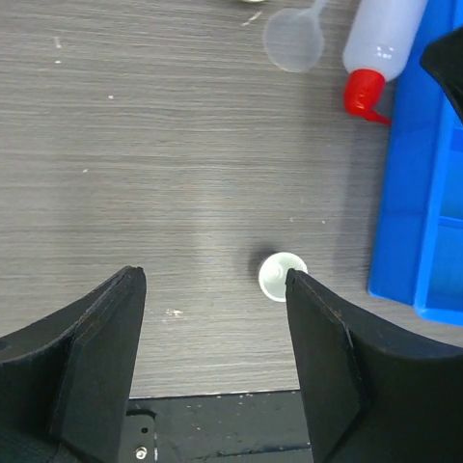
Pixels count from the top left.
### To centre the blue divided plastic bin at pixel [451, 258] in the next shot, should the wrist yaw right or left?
right

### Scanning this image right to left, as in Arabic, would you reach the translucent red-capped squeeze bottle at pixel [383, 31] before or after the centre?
before

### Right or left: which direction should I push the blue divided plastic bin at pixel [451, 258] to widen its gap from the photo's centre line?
right

